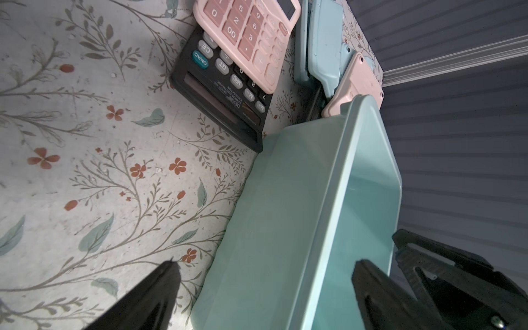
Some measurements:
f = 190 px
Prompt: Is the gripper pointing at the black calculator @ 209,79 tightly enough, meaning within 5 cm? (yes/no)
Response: No.

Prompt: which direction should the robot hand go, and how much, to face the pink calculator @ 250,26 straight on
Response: 1 cm to the left; 12 cm up.

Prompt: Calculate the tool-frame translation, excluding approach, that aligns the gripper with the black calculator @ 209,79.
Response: 5 cm to the left; 8 cm up.

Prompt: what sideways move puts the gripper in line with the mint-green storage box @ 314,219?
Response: 4 cm to the right.

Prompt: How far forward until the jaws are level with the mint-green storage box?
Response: About 4 cm.

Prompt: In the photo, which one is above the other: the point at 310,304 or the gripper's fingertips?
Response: The gripper's fingertips.

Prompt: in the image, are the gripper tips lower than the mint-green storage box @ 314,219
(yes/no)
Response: Yes.

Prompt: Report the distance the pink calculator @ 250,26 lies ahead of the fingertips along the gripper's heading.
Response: About 20 cm.

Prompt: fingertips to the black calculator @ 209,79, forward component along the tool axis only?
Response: About 14 cm.

